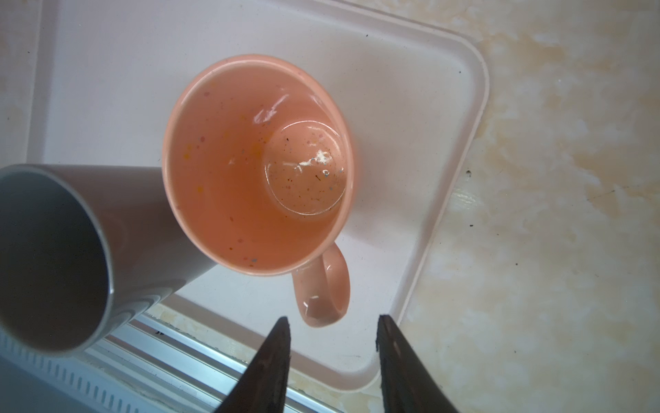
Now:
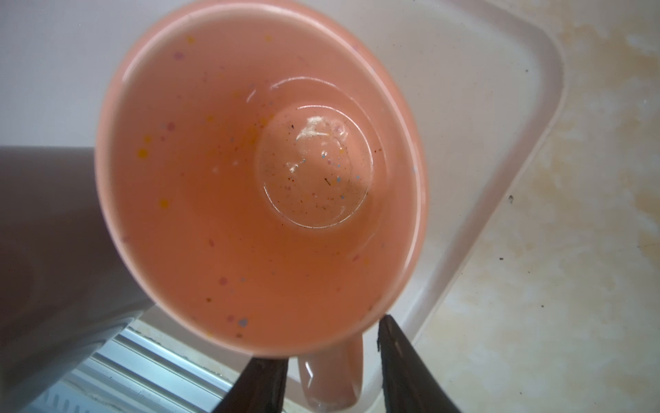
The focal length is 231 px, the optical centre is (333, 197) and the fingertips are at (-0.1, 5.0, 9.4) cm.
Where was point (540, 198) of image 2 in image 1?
[493, 169]
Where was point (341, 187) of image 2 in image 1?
[329, 180]
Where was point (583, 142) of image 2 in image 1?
[518, 119]
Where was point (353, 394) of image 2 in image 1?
[334, 309]
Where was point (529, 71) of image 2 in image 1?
[462, 72]
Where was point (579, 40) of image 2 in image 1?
[496, 44]
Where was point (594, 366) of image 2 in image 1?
[577, 316]
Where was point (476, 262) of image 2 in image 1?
[450, 231]
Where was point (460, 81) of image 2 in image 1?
[410, 87]
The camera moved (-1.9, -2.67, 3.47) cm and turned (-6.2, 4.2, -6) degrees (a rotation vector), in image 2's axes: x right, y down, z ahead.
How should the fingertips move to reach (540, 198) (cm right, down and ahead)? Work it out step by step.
Same point in image 1: (493, 169)
Lens distortion: small
Without the rotation = (493, 169) rotated by (6.2, -4.2, 6) degrees = (474, 161)
Shift in x = 474 − 540 = -66 px
Pixels from centre = 474 − 333 = 141 px
Depth = (focal length × move right − pixels from centre × move ahead) / shift = (231 × (-1.9) − 141 × 3.47) / (-66) = (-438.9 − 489.27) / (-66) = -928.17 / (-66) = 14.1 cm
Right of the camera = (x − centre x) × depth / focal length = (540 − 333) × 14.1 / 231 = 12.6 cm
Down from the camera = (y − centre y) × depth / focal length = (198 − 197) × 14.1 / 231 = 0.1 cm
From the fingertips = (right, down, depth) − fingertips = (12.6, 0.1, 14.1) − (-0.1, 5.0, 9.4) = (12.7, -4.9, 4.7) cm
Between the fingers? no
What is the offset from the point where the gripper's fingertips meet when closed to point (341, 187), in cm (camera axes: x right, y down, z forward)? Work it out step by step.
Same point in image 1: (329, 180)
Lens distortion: small
Without the rotation = (329, 180) rotated by (6.2, -4.2, 6) degrees = (315, 153)
Shift in y = 153 − 187 = -34 px
Pixels from centre = 153 − 197 = -44 px
Depth = (focal length × move down − pixels from centre × move ahead) / shift = (231 × (-2.67) − (-44) × 3.47) / (-34) = (-616.77 − (-152.68)) / (-34) = -464.09 / (-34) = 13.6 cm
Right of the camera = (x − centre x) × depth / focal length = (341 − 333) × 13.6 / 231 = 0.5 cm
Down from the camera = (y − centre y) × depth / focal length = (187 − 197) × 13.6 / 231 = -0.6 cm
From the fingertips = (right, down, depth) − fingertips = (0.5, -0.6, 13.6) − (-0.1, 5.0, 9.4) = (0.6, -5.6, 4.2) cm
Between the fingers? no
